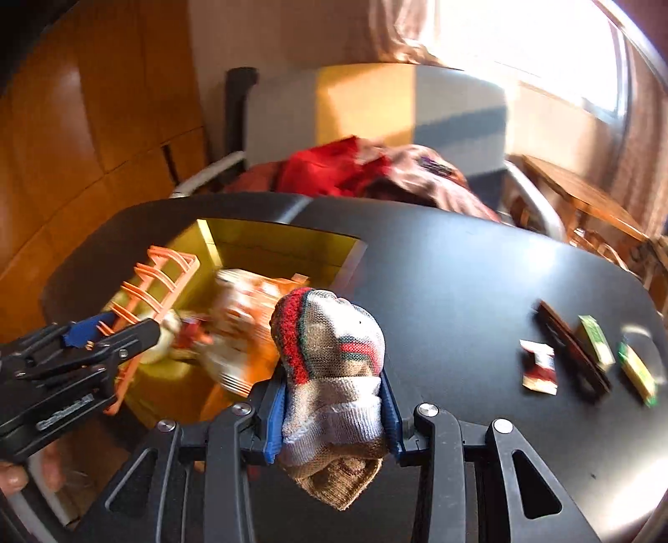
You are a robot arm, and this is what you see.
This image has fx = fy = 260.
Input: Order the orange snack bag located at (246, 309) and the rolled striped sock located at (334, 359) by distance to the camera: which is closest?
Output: the rolled striped sock
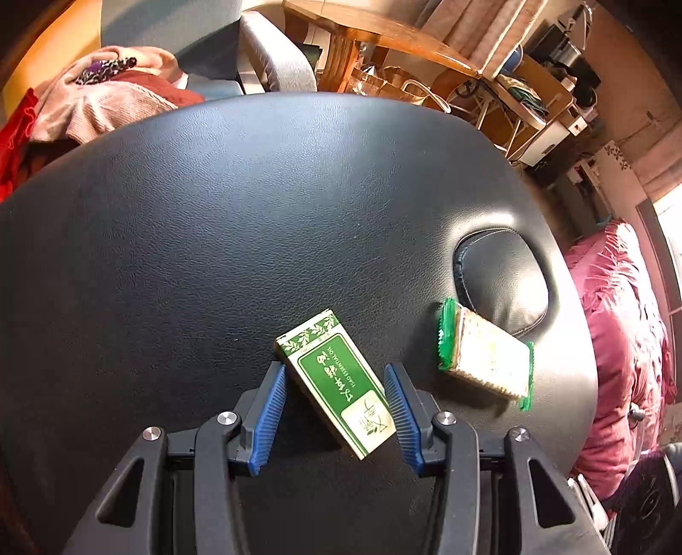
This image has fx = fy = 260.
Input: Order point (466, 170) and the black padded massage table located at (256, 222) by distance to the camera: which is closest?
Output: the black padded massage table located at (256, 222)
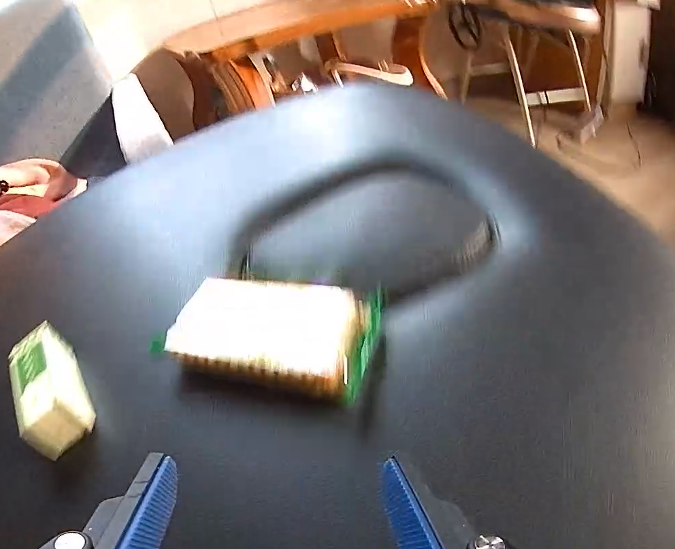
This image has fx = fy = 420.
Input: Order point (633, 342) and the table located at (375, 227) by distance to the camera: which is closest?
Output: point (633, 342)
